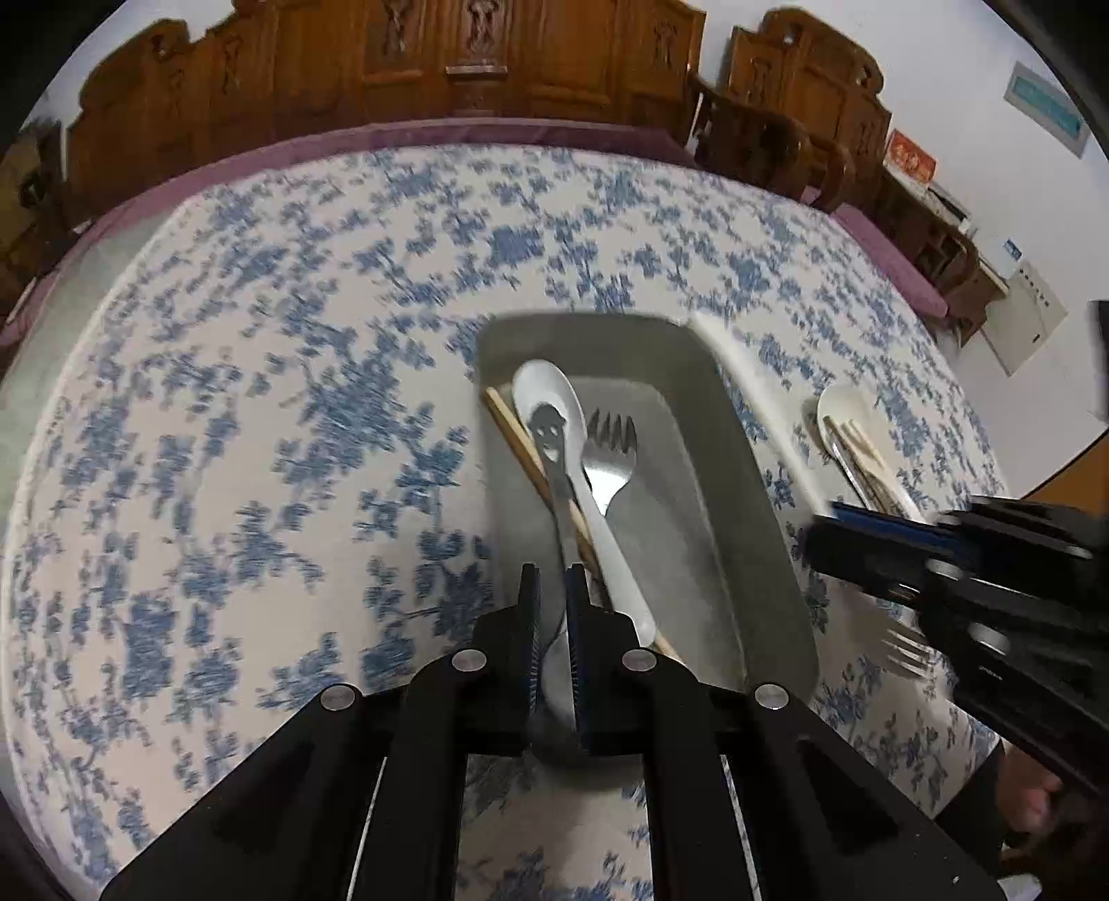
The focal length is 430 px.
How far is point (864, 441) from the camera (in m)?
0.253
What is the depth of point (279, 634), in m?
0.161
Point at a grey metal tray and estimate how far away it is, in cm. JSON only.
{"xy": [694, 524], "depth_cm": 22.0}
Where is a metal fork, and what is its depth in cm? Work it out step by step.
Pixel: (610, 442)
Edges: (582, 458), (633, 469)
Size in pixels = √((633 - 582)² + (469 - 458)²) = 52 px
Physical size ≈ 2.7 cm
Depth = focal length × physical size / size in pixels = 430 × 2.7 / 52 = 22.3 cm
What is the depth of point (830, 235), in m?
0.494
